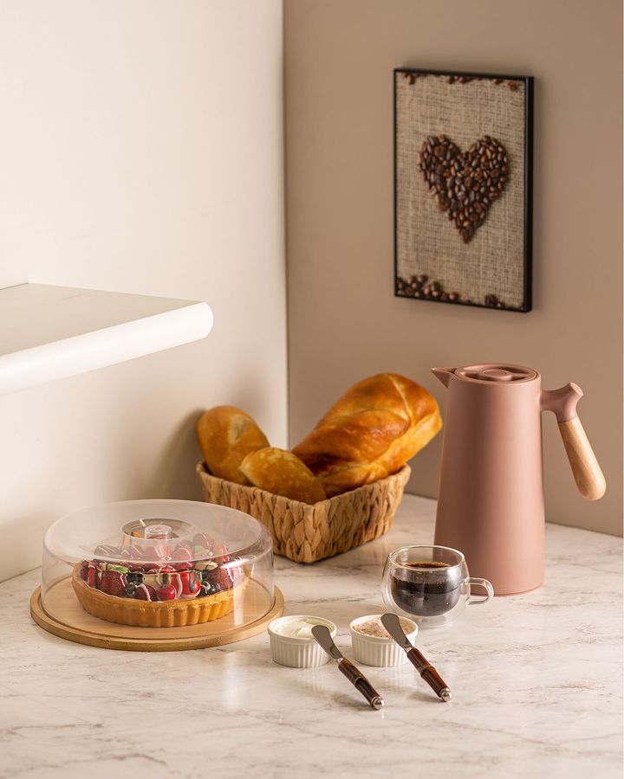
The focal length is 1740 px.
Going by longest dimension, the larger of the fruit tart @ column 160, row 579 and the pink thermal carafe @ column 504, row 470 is the pink thermal carafe.
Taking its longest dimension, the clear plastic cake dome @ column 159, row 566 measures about 27 centimetres.
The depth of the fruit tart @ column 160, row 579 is 199 centimetres.
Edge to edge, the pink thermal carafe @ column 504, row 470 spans 19 centimetres.
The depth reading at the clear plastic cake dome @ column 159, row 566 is 199 centimetres.
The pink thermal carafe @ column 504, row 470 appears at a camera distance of 206 centimetres.
